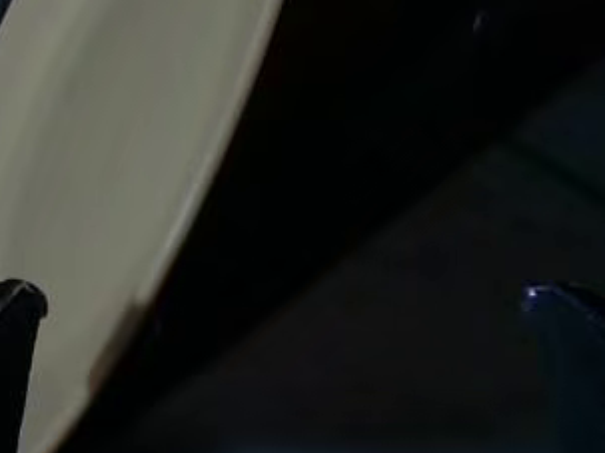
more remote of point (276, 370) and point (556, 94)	point (276, 370)
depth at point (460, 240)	220 mm
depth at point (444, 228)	215 mm
